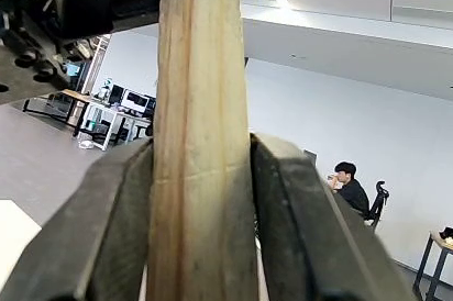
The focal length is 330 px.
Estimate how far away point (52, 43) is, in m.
0.133
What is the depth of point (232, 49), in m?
0.099
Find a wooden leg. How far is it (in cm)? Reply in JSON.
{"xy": [201, 266], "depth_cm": 7.9}
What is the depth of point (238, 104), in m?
0.094
